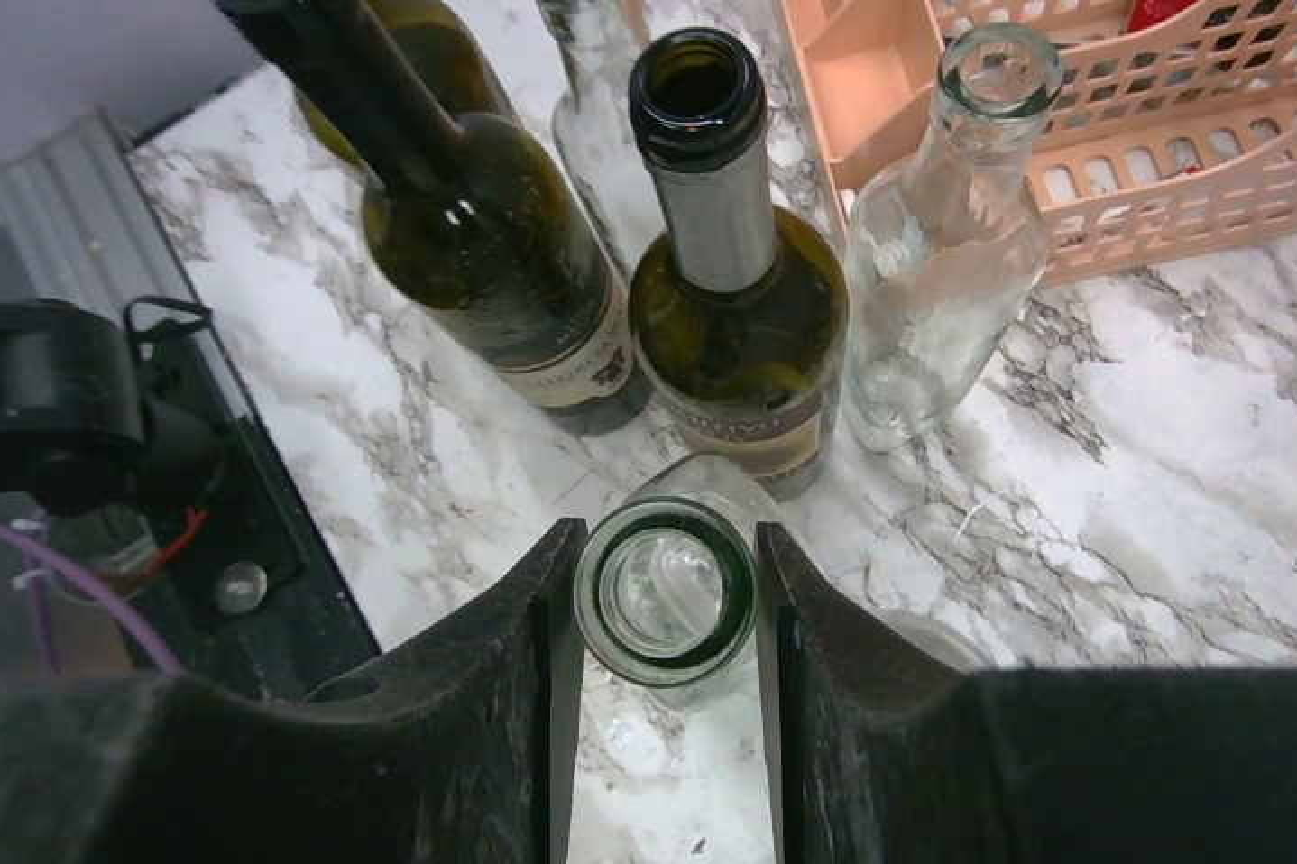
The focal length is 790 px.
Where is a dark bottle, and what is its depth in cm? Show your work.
Position in the image: (478, 238)
Endpoints: (369, 244), (535, 142)
Apparent size = sqrt((535 - 369)^2 + (244 - 142)^2) = 195 px
Real size ≈ 6.7 cm
Distance = focal length * real size / apparent size = 790 * 6.7 / 195 = 27.1 cm
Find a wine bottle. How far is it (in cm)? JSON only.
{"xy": [442, 40], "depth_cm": 28.9}
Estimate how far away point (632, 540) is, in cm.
12.6
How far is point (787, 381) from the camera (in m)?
0.246
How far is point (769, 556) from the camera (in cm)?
12.3
